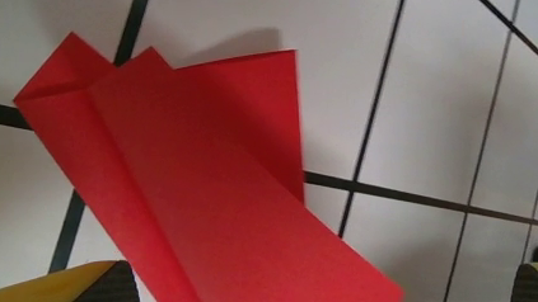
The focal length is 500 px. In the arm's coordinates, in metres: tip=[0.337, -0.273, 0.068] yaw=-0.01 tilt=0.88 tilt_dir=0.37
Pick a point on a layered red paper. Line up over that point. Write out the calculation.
Layered red paper: pixel (182, 159)
Going straight down, the gripper lands at: (191, 221)
Gap right in the image ≈ -0.001 m
Gap up in the image ≈ 0.016 m
Image right, in the arm's axes = (cos(yaw), sin(yaw)) = (cos(-0.01), sin(-0.01)) = (1.000, -0.010)
Image up, in the arm's axes = (-sin(yaw), cos(yaw)) = (0.010, 1.000)
Move = gap right * image right + gap up * image up = -0.001 * (1.000, -0.010) + 0.016 * (0.010, 1.000) = (-0.001, 0.016) m
Target = tip + move = (0.337, -0.273) + (-0.001, 0.016) = (0.336, -0.257) m
Distance to move = sqrt((-0.001)^2 + 0.016^2) = 0.016 m
Lined up already (within 0.02 m)? 0.016 < 0.02, so yes
